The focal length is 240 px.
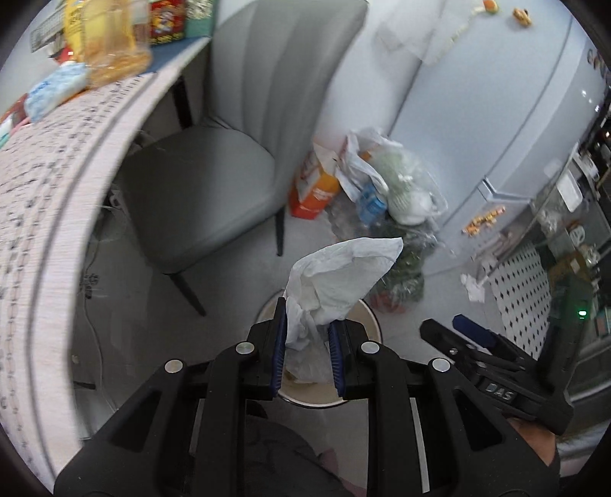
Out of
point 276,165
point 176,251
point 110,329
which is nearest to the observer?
point 176,251

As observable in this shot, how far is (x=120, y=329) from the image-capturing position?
0.661 metres

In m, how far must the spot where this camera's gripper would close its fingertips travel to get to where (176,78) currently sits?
0.314

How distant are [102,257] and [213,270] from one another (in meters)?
0.572

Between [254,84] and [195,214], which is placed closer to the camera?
[195,214]

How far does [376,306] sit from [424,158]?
60.0 centimetres

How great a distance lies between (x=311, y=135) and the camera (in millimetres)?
419

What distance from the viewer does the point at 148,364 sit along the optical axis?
63.0cm

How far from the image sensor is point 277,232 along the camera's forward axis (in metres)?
0.809

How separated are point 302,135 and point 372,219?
1.505 feet

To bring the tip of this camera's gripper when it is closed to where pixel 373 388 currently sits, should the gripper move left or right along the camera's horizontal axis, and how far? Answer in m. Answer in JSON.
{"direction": "right", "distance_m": 0.022}

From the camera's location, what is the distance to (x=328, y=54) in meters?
0.286

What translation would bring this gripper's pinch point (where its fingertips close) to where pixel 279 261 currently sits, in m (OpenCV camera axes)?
(-0.103, 0.031, 0.804)

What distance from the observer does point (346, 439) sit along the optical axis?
0.633 meters

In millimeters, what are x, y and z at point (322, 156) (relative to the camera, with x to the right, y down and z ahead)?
(72, -358, 905)

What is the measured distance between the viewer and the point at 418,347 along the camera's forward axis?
849 millimetres

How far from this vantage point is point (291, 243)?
0.986m

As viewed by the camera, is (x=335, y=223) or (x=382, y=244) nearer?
(x=382, y=244)

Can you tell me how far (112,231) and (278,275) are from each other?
840 millimetres

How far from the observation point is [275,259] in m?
0.935

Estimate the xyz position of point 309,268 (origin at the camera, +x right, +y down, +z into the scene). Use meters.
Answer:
(0.002, 0.011, 0.106)

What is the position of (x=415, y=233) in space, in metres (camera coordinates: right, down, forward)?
(0.352, -0.037, 0.694)

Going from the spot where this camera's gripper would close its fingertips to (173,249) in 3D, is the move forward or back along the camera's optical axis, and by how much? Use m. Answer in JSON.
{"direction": "forward", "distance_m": 0.282}

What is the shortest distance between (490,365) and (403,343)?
2.841 ft

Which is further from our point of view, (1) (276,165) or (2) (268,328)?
(1) (276,165)

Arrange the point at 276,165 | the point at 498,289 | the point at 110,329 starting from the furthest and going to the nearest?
1. the point at 498,289
2. the point at 110,329
3. the point at 276,165

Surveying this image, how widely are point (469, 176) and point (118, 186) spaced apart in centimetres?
101.5
